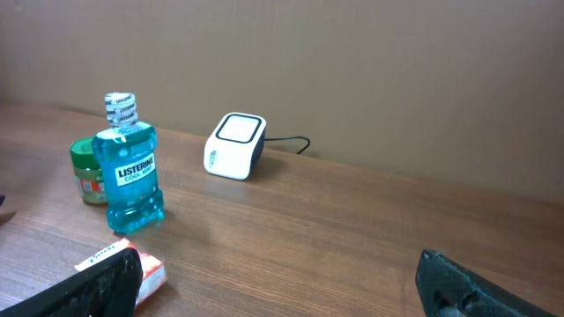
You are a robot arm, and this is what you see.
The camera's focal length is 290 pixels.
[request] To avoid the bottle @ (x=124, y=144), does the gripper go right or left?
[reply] right
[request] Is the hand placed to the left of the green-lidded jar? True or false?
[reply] false
